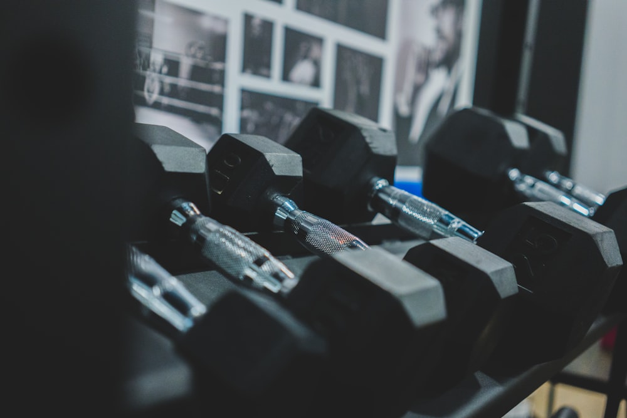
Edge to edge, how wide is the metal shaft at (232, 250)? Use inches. 1.2
